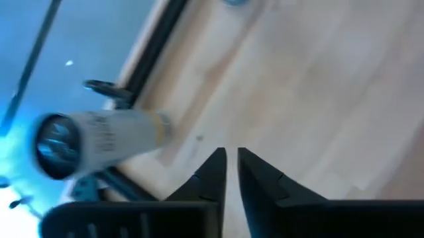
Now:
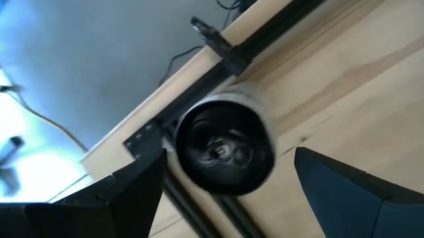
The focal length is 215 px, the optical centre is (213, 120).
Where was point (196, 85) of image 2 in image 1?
hidden
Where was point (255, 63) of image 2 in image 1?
[145, 96]
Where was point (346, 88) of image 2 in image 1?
[211, 88]
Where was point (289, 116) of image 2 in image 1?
[182, 125]
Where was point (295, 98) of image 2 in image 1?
[180, 110]
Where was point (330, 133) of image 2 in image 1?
[217, 126]
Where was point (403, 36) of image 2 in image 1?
[227, 40]
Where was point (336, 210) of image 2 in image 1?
on the gripper
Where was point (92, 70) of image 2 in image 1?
hidden
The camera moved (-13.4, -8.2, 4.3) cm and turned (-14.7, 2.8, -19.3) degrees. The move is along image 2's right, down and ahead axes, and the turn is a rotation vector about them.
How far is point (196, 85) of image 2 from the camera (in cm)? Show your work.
Match in image 1: hidden, so can't triangulate
Depth by eye ~ 25.4 cm
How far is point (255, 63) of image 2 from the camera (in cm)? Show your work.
Match in image 1: (145, 96)
Lens distortion: small
Corrected for the turn = (145, 96) rotated by (14.7, -2.8, 19.3) degrees = (150, 11)
Disparity in x = 150 - 255 = -105 px
Pixels from centre = 150 - 213 = -63 px
Depth = (focal length * move right - pixels from centre * move ahead) / disparity = (215 * (-13.4) - (-63) * 4.3) / (-105) = (-2881 - (-270.9)) / (-105) = -2610.1 / (-105) = 24.9 cm
